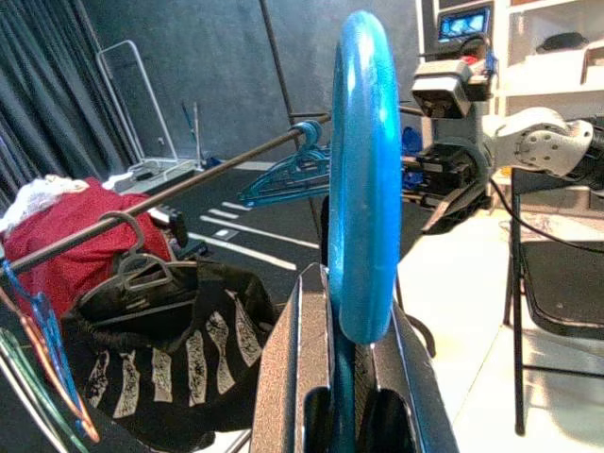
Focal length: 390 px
Give me the depth of point x=436, y=167. (Unit: centimetres) Return JSON.
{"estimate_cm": 32.8}
How much distance separates the camera from point x=420, y=361 (centimetres)? Return JSON.
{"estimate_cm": 7.2}
What's the distance between point x=156, y=353 and point x=377, y=378 (centimetres)? Return JSON.
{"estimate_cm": 62.7}
Please tell me the depth of point x=417, y=376 as seen from the camera. (Unit: centimetres) Return JSON.
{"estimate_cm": 6.9}
What's the z-distance of point x=156, y=353 from the camera (centimetres)? Return JSON.
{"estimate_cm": 61.1}
does point x=504, y=428 exceed 50 cm in distance from the camera
Return JSON.
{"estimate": true}
Point x=207, y=339 or point x=377, y=378, farther from camera? Return JSON.
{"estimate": "point x=207, y=339"}
Calculate the distance from point x=207, y=339 to point x=417, y=376. (Unit: centimetres) Return JSON.
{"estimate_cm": 59.6}
